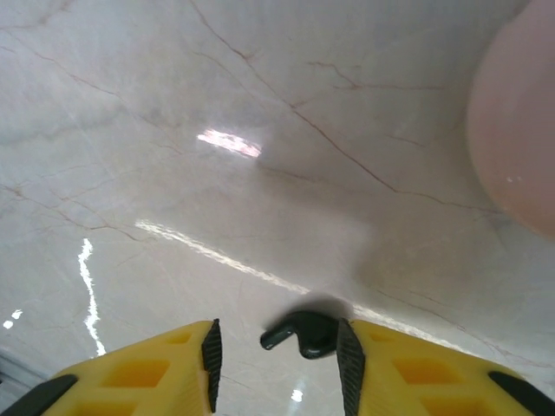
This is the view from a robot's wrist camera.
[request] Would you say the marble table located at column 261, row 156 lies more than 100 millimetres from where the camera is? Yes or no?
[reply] no
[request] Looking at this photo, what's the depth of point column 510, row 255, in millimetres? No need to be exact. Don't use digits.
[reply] seventy-eight millimetres
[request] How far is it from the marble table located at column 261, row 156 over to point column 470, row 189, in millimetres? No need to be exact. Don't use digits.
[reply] forty-eight millimetres
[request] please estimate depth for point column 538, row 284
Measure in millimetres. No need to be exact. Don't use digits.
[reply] seventy-nine millimetres
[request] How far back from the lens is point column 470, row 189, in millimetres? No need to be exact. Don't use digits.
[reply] seventy-three millimetres
